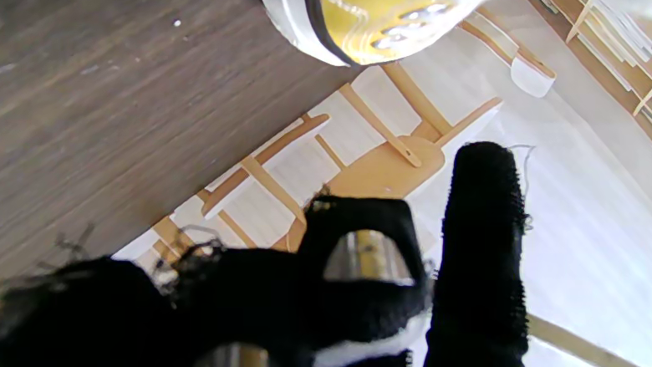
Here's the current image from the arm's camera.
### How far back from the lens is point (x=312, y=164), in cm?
40.6

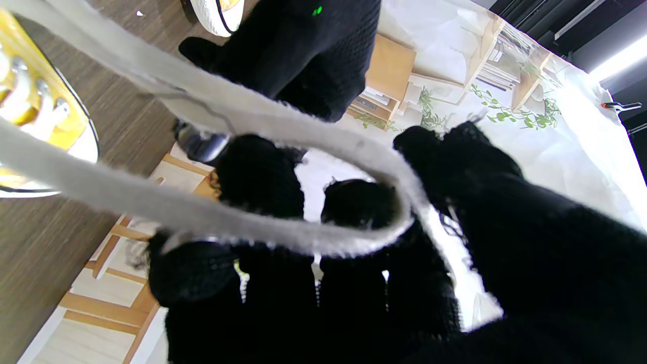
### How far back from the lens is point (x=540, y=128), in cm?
65.4

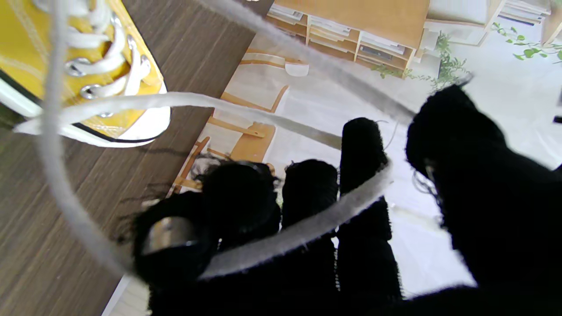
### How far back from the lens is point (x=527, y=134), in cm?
48.7

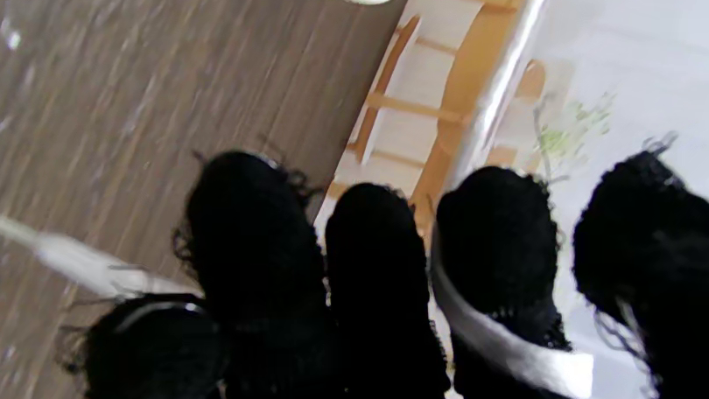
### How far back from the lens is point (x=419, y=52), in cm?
43.8

